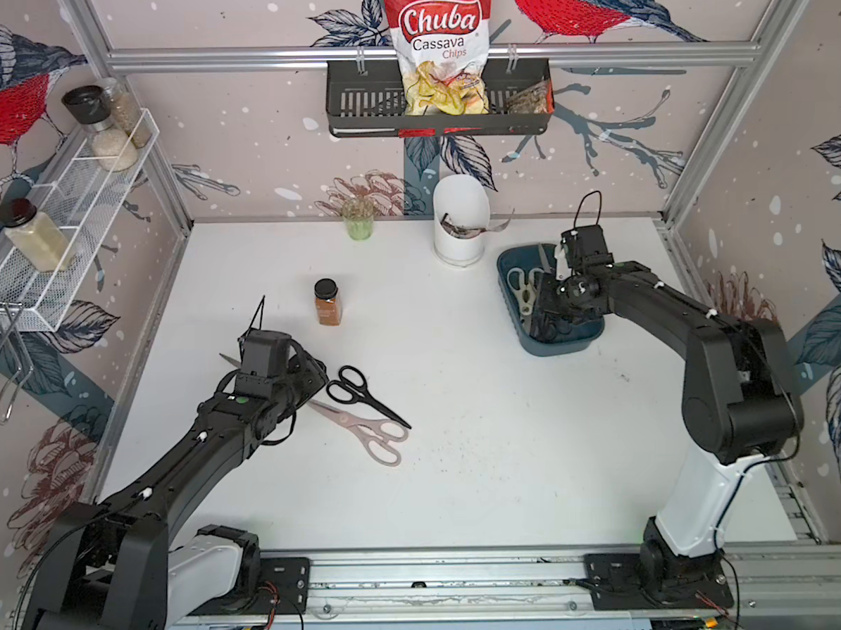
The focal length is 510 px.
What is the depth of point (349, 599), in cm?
73.7
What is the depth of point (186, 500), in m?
0.490
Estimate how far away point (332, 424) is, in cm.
90.9
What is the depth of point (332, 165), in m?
1.167
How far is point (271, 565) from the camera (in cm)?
75.9
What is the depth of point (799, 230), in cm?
87.9
